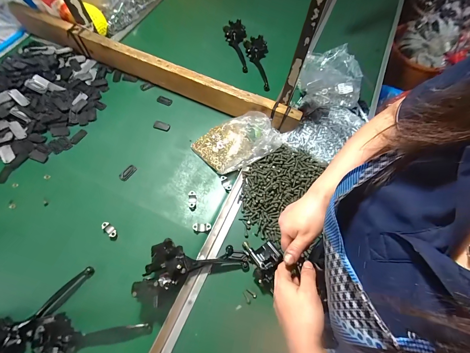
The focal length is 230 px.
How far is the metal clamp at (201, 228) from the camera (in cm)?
55.6
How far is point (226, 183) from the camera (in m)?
0.602
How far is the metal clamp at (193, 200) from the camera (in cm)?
58.5
